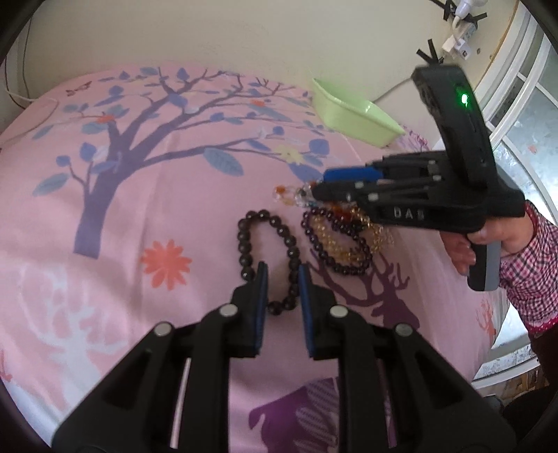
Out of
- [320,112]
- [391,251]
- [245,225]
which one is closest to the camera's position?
[245,225]

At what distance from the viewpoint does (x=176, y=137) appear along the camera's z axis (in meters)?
0.19

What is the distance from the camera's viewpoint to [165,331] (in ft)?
0.21

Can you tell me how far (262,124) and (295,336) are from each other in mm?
239

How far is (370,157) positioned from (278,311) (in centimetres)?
28.3

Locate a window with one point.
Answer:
[523,115]

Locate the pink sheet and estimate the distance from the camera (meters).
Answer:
(139, 208), 0.130 meters

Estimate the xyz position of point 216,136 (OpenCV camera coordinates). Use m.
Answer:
(-0.069, -0.090, 0.208)

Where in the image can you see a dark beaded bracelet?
[268,251]

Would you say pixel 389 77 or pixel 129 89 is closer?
pixel 129 89

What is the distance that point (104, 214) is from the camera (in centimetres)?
11.5

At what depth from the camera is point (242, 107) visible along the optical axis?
0.890 ft

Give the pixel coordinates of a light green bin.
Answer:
(352,115)

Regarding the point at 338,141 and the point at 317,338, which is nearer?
the point at 317,338

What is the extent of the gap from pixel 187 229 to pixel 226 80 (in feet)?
1.12

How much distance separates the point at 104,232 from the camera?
10.9 cm

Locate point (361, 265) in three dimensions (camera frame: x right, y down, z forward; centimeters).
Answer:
(6.6, 3.7, 16.6)

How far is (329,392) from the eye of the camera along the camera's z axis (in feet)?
0.33

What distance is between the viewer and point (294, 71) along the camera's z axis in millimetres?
377

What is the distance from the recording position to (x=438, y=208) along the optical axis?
0.10m

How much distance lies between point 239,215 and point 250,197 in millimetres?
21
